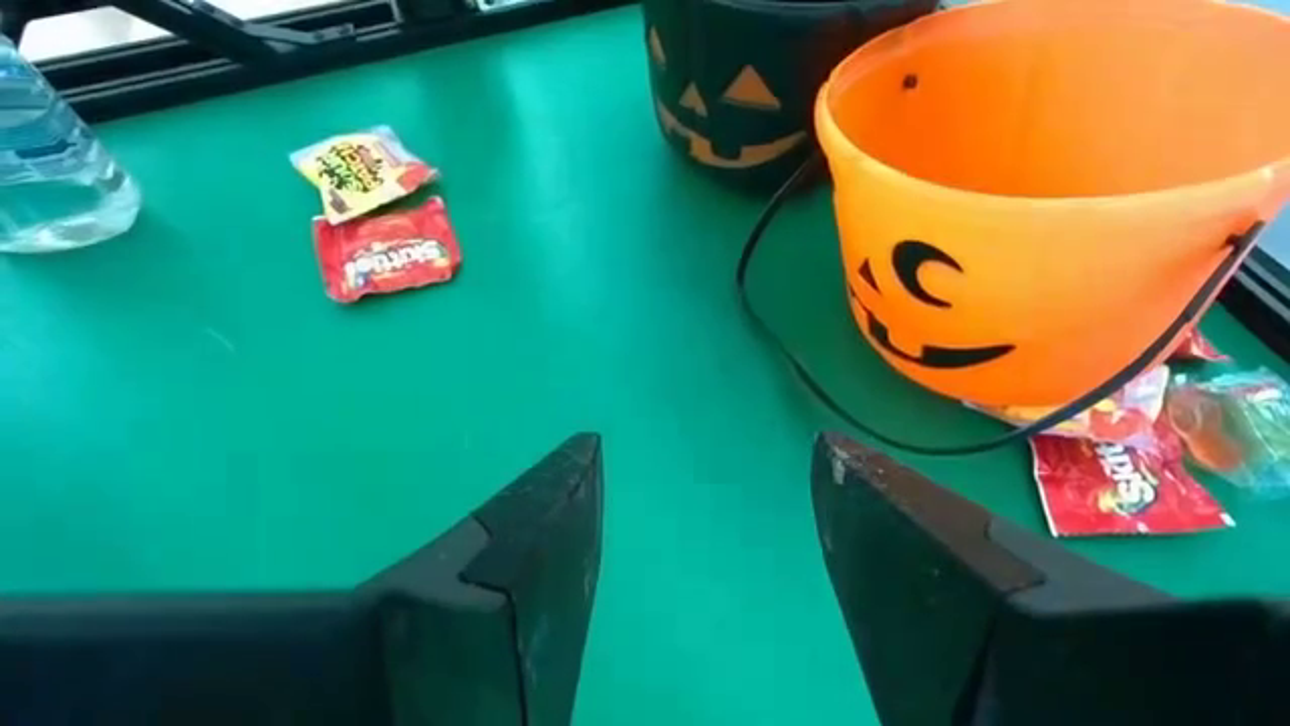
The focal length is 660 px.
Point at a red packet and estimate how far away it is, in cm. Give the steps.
Location: (388, 253)
Endpoints: (321, 262), (455, 235)
Apparent size = √((455 - 321)² + (262 - 235)²) = 137 px
Real size ≈ 8.1 cm
Distance from the camera = focal length × real size / apparent size = 660 × 8.1 / 137 = 39.0 cm
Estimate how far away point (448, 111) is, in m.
0.488
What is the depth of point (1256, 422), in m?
0.314
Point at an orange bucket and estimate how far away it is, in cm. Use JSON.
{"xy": [1055, 132], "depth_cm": 32.0}
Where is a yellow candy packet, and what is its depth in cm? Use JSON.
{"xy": [365, 172], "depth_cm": 42.0}
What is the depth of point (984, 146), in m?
0.332
